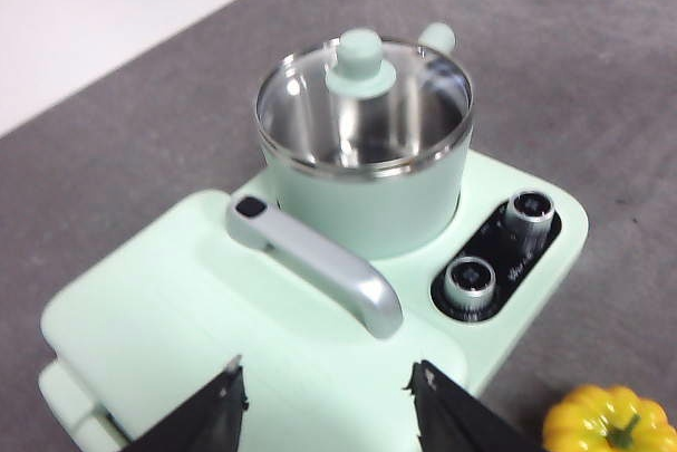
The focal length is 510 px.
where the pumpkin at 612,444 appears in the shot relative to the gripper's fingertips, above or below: below
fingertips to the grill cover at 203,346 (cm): 21.1
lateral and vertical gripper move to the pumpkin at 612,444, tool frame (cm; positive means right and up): 16.3, -13.3
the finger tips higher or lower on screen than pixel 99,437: higher
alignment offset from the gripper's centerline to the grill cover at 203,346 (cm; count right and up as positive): -7.9, -9.2
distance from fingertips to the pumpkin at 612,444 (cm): 24.9
